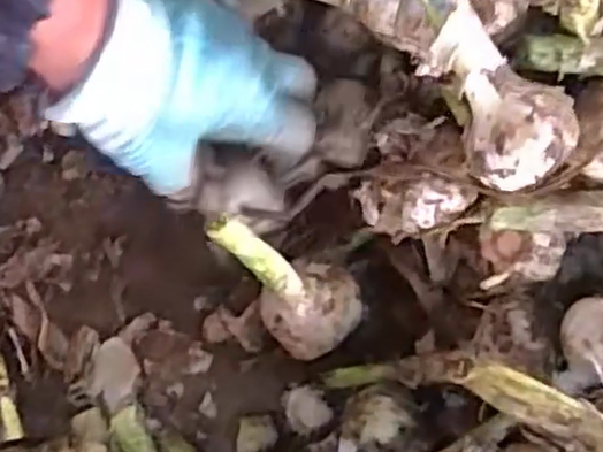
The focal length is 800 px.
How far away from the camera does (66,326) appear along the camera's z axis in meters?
0.42

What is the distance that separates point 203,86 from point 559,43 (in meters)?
0.15

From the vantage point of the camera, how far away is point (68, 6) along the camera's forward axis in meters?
0.31

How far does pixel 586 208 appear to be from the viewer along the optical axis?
334 mm

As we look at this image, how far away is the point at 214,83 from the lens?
33.5 cm

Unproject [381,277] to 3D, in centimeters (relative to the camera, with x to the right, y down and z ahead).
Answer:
(4.3, 2.8, 42.8)

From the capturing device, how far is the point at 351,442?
36.2 centimetres

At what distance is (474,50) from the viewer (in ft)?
1.05

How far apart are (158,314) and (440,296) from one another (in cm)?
14.6

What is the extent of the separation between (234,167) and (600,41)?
17.2cm

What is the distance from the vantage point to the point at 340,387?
39.2 centimetres

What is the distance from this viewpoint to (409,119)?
36.2 cm

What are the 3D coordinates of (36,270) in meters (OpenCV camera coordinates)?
(-0.140, 0.024, 0.421)

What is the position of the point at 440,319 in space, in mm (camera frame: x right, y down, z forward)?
(68, 46, 393)

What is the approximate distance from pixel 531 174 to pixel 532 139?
0.57 inches

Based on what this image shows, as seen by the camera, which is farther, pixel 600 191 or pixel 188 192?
pixel 188 192

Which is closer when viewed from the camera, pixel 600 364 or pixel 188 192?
pixel 600 364

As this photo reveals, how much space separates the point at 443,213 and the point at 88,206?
0.20 m

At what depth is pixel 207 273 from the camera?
430mm

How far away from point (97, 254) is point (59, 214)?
31 mm
